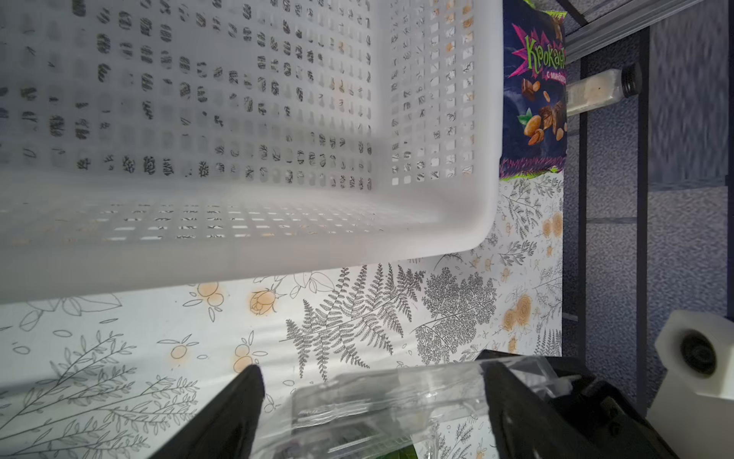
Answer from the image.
- Where does the snack bag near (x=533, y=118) sit relative to the end effector, in its frame, along all three axes? A rough figure will do.
- Right by 214mm, up by 55mm, forward by 299mm.
